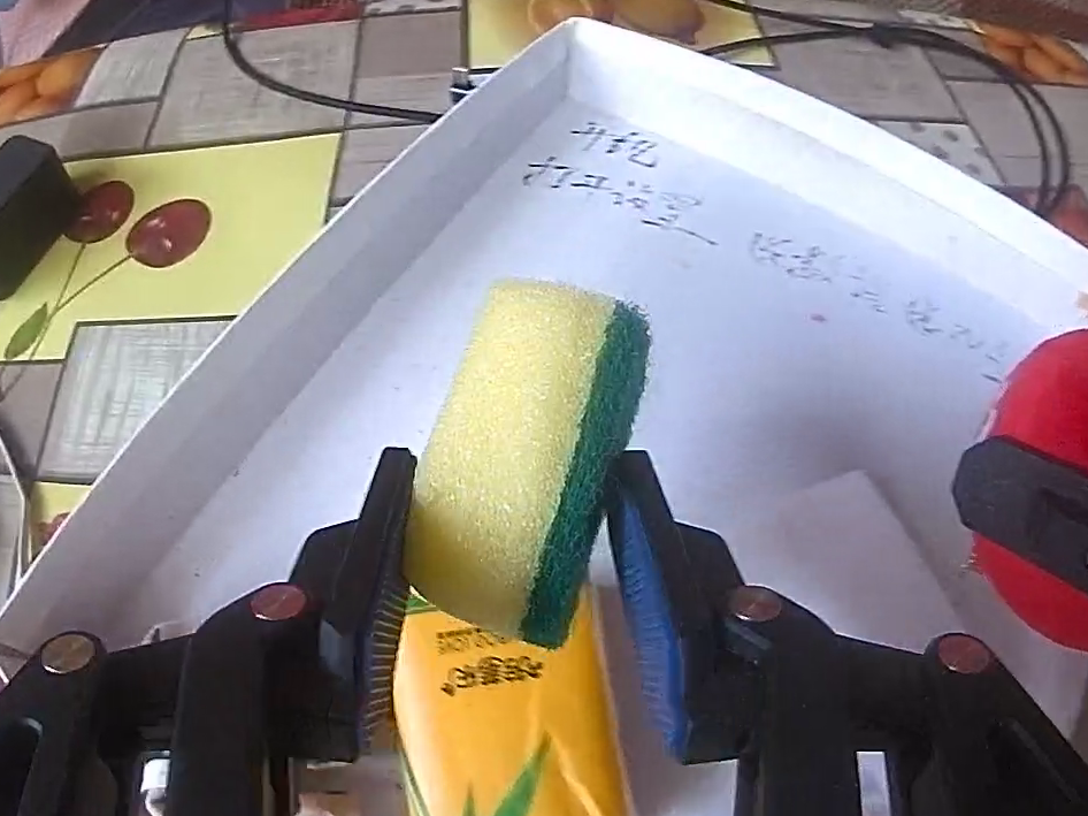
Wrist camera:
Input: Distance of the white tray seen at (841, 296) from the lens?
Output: The white tray seen at (841, 296) sits about 23.7 centimeters away.
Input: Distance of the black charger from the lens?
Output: The black charger sits about 24.9 centimeters away.
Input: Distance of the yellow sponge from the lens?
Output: The yellow sponge sits about 10.5 centimeters away.
